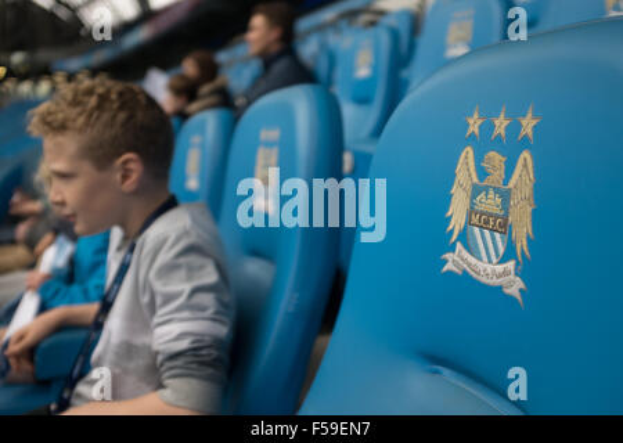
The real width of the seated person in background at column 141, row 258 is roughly 0.4 metres.
